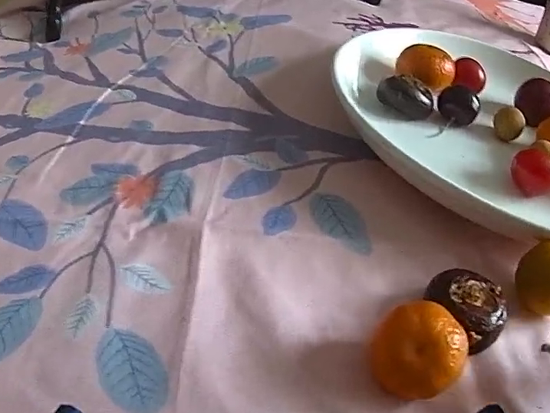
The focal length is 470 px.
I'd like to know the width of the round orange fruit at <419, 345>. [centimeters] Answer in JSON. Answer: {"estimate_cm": 4}
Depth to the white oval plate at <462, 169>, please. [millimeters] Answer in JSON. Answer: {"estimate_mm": 276}
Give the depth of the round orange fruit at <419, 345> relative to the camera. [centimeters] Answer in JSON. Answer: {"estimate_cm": 17}
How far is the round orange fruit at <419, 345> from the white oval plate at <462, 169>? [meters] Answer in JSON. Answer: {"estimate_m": 0.16}
